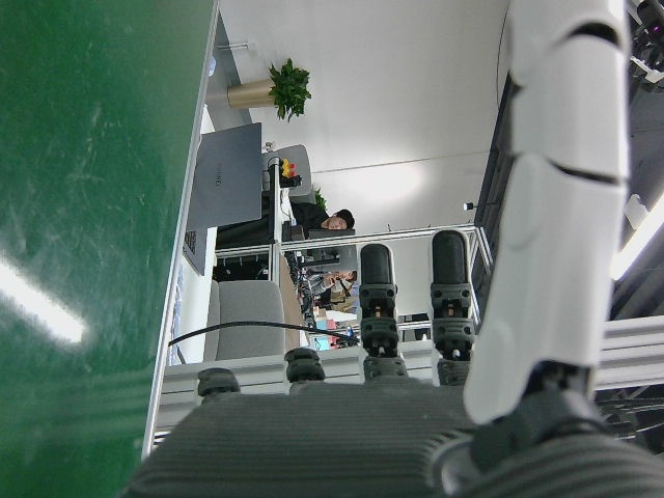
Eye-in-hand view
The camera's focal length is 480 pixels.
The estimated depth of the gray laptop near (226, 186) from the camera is 1.20 m.
